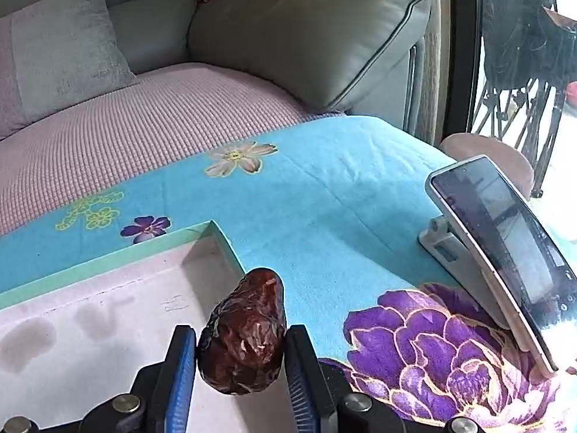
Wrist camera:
**Question:** Verify: width of the wrinkled date at pixel [239, 341] > 1.4 centimetres?
A. Yes
B. No
**Answer:** A

**Question:** I want to know how far the wrinkled date at pixel [239, 341] is from the camera.
A. 21.3 centimetres
B. 10.8 centimetres
**Answer:** B

